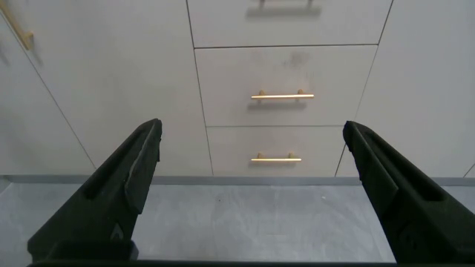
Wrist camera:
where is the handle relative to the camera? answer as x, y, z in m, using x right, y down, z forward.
(-0.476, -0.219, 0.544)
